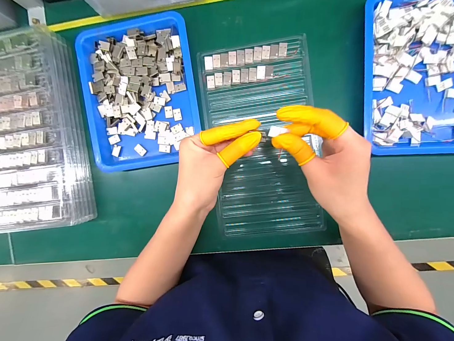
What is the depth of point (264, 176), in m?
0.312
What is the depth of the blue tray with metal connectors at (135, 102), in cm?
32.0
